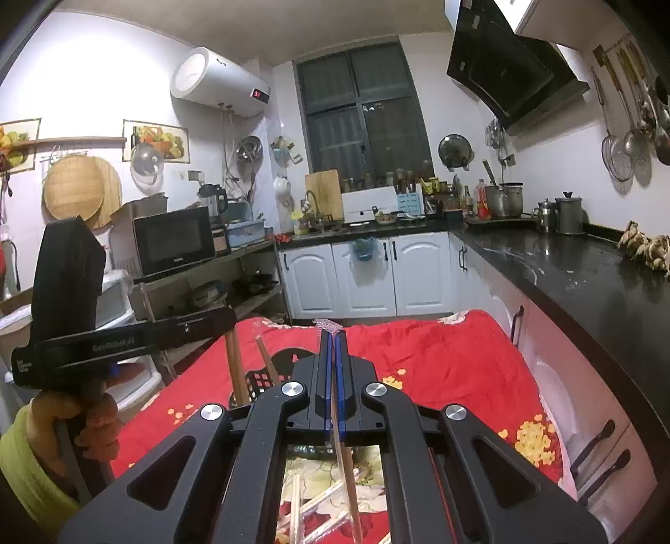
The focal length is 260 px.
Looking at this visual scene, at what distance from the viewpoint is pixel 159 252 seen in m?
0.945

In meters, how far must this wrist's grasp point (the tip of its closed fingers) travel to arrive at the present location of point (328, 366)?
0.033

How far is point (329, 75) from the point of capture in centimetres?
209.6

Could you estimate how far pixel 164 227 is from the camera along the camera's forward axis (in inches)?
37.63

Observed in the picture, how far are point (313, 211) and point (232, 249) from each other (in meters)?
0.901

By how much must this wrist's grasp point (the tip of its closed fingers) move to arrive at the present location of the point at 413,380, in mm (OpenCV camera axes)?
(151, 165, 314)

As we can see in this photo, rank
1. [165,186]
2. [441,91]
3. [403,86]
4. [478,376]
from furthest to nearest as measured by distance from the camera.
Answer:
[403,86], [441,91], [165,186], [478,376]

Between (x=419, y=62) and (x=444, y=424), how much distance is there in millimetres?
2721

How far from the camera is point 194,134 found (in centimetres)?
152.4

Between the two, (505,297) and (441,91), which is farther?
(441,91)

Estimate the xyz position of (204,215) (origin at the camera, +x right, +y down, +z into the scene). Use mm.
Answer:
(-617, -286, 1108)

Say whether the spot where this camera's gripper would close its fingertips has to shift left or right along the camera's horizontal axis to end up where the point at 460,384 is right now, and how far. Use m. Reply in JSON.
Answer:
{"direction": "right", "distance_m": 0.230}

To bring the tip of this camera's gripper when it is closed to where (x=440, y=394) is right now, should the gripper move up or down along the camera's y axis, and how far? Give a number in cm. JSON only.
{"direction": "down", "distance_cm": 17.3}

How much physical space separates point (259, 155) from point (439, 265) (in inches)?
68.26

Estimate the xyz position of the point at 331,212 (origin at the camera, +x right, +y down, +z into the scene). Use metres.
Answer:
(-0.013, -0.566, 2.296)

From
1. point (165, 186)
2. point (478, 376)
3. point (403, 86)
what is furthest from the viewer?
point (403, 86)

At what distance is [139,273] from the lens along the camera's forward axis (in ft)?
2.933

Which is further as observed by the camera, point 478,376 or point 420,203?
point 420,203

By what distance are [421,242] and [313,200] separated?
1007mm

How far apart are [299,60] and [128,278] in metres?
2.639

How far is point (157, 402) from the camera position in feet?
1.462

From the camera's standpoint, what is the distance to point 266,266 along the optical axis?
199.9cm

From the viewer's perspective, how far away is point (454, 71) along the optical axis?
1055 mm

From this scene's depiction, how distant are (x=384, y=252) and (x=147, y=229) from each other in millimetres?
1431

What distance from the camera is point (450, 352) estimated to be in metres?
0.497

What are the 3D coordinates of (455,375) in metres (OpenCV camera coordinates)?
(0.233, 0.192, 0.422)
